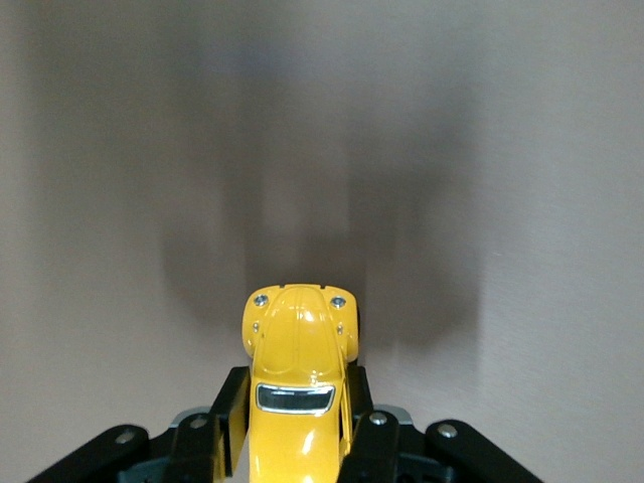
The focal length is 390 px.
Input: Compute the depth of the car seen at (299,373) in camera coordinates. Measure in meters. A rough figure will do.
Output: 0.13 meters
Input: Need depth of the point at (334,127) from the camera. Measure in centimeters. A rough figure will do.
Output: 16 centimeters
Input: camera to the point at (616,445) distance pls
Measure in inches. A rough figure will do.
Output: 6 inches
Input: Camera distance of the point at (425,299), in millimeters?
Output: 160 millimeters
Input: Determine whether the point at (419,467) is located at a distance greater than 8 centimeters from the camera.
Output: Yes
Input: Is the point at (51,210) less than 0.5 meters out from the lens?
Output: Yes
